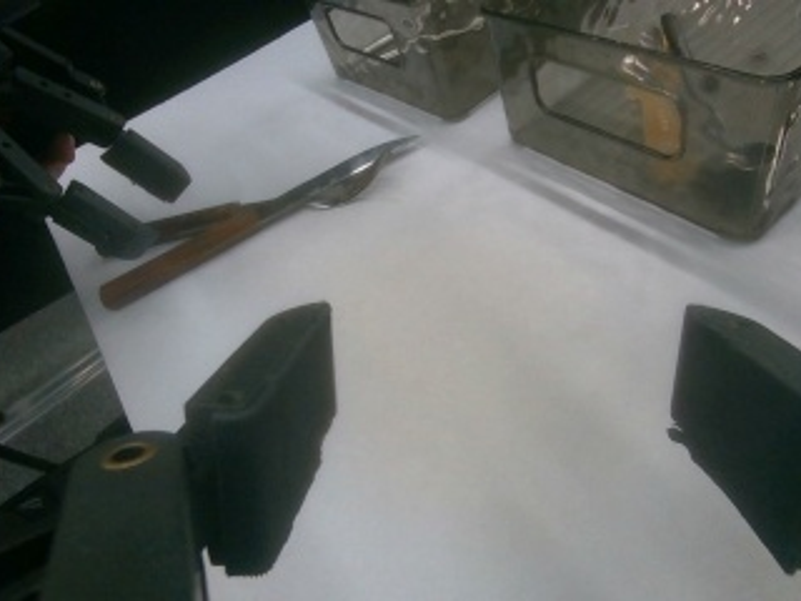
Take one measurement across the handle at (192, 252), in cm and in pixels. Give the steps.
Physical span ≈ 9.4 cm
Opposite edges: (104, 300), (256, 218)
Span in pixels = √((256 - 104)² + (300 - 218)²) = 173 px
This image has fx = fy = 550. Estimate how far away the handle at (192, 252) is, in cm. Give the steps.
Distance = focal length × physical span / span in pixels = 550 × 9.4 / 173 = 29.9 cm
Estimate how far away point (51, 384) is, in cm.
123.5
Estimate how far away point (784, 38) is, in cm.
31.2
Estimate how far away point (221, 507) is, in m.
0.07
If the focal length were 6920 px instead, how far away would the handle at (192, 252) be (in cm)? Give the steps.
Distance = focal length × physical span / span in pixels = 6920 × 9.4 / 173 = 376.0 cm
